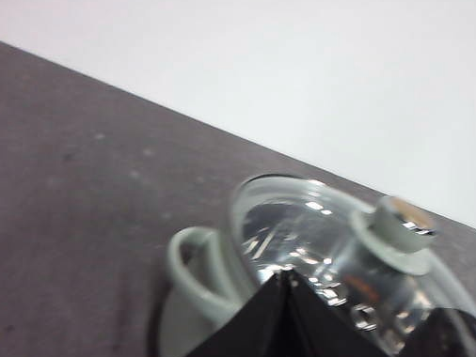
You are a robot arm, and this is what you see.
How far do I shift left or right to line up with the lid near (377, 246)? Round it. 6 cm right
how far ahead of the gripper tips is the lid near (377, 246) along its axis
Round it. 15 cm
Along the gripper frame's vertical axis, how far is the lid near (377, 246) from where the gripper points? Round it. 6 cm down
